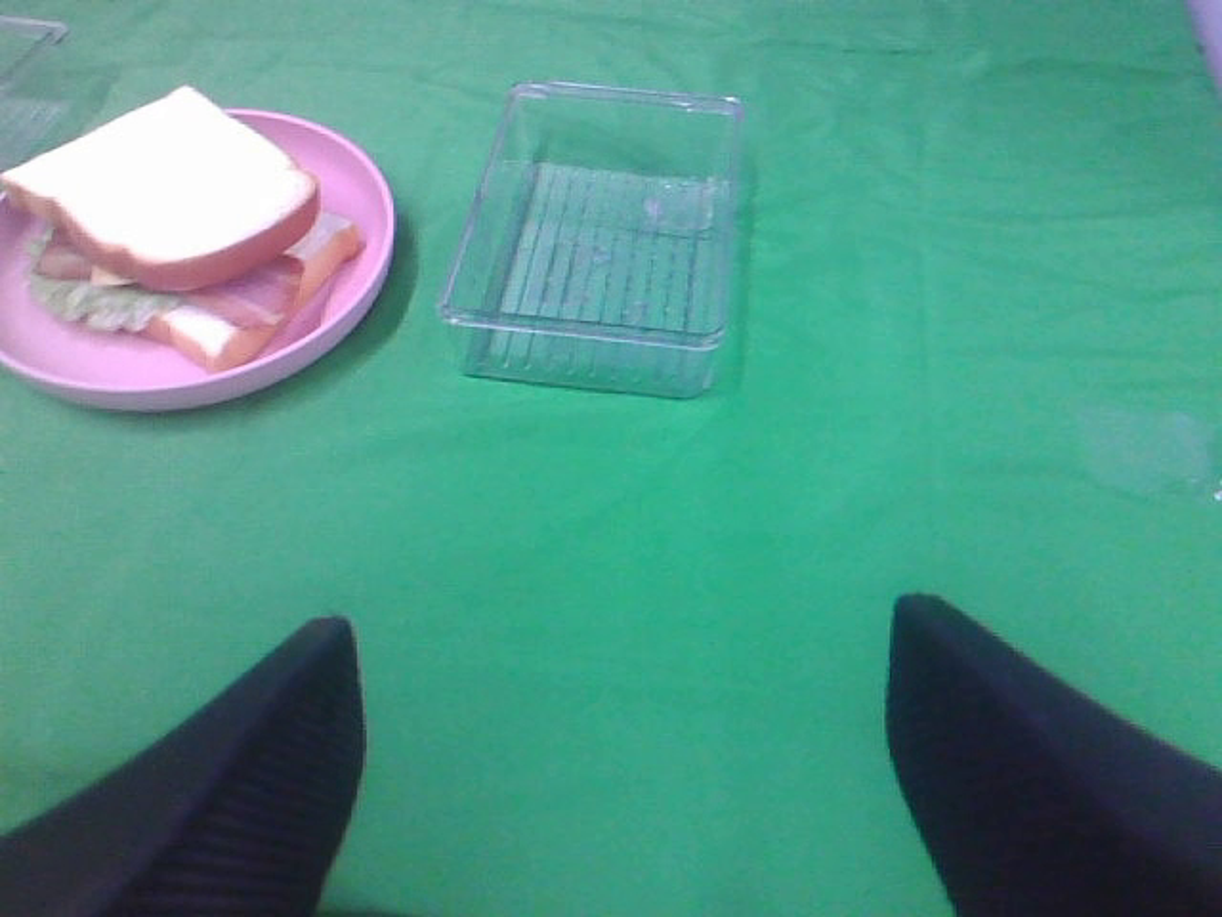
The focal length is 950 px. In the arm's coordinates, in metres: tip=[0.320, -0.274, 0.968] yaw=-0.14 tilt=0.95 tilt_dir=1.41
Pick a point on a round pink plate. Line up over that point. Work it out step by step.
Round pink plate: pixel (79, 363)
Going straight down, the gripper lands at: (579, 913)
Offset right in the picture ≈ -0.239 m
Offset up in the picture ≈ 0.238 m
Picture right, in the arm's axes = (cos(yaw), sin(yaw)) = (cos(-0.14), sin(-0.14)) = (0.990, -0.140)
Picture up, in the arm's axes = (-sin(yaw), cos(yaw)) = (0.140, 0.990)
Move = offset right * picture right + offset up * picture up = -0.239 * (0.990, -0.140) + 0.238 * (0.140, 0.990) = (-0.203, 0.269) m
Target = tip + move = (0.320, -0.274) + (-0.203, 0.269) = (0.117, -0.005) m
Distance to move = sqrt((-0.203)^2 + 0.269^2) = 0.337 m
Lined up already (within 0.02 m)? 0.337 >= 0.02, so no
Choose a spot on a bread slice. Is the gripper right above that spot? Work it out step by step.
Bread slice: pixel (172, 195)
Going straight down, the gripper lands at: (579, 913)
Offset right in the picture ≈ -0.197 m
Offset up in the picture ≈ 0.308 m
Picture right, in the arm's axes = (cos(yaw), sin(yaw)) = (cos(-0.14), sin(-0.14)) = (0.990, -0.140)
Picture up, in the arm's axes = (-sin(yaw), cos(yaw)) = (0.140, 0.990)
Move = offset right * picture right + offset up * picture up = -0.197 * (0.990, -0.140) + 0.308 * (0.140, 0.990) = (-0.152, 0.332) m
Target = tip + move = (0.320, -0.274) + (-0.152, 0.332) = (0.168, 0.058) m
Distance to move = sqrt((-0.152)^2 + 0.332^2) = 0.365 m
Lined up (within 0.02 m)? 0.365 >= 0.02, so no
